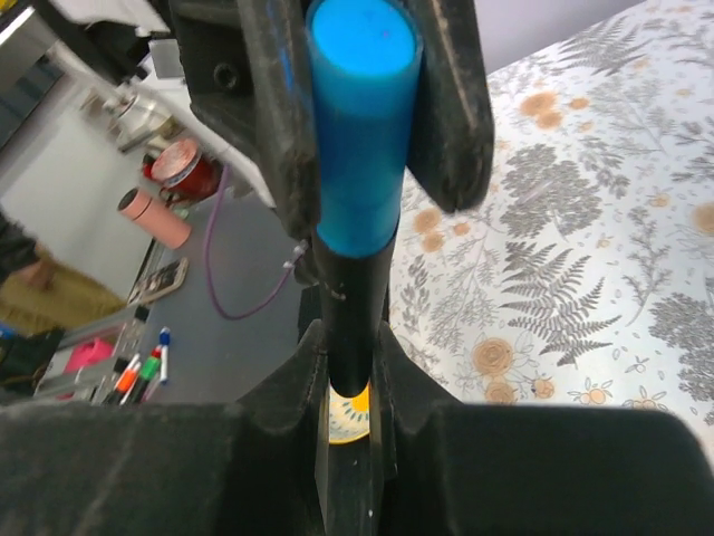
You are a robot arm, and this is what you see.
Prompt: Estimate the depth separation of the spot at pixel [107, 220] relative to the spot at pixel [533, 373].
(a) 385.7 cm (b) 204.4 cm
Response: b

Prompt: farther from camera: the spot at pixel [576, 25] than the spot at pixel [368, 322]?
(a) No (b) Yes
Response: b

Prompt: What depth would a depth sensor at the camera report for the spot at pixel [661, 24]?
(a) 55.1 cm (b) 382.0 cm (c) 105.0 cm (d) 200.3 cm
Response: a

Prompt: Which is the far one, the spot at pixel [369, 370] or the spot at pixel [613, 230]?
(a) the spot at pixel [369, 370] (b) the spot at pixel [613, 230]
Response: b

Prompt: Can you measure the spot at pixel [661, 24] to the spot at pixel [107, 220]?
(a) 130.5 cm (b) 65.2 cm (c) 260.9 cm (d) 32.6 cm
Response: c

